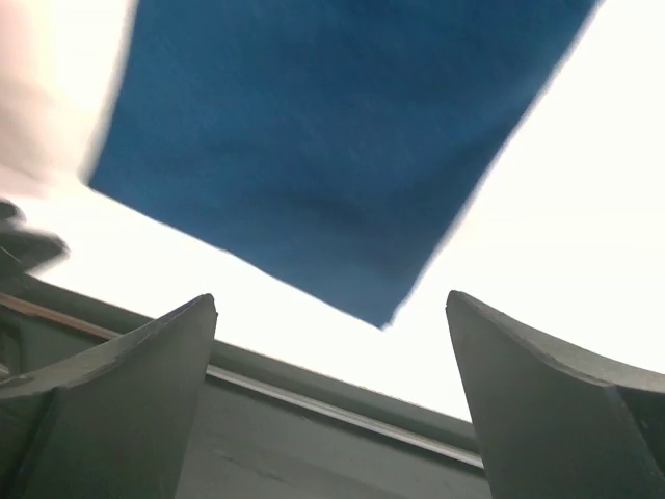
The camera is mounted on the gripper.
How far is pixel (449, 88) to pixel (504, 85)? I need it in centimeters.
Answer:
about 2.8 cm
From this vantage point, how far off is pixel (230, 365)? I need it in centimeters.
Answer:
about 29.7 cm
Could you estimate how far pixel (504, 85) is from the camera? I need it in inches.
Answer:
about 8.3 in
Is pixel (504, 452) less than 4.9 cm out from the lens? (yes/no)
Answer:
no
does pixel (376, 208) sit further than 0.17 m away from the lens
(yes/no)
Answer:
yes
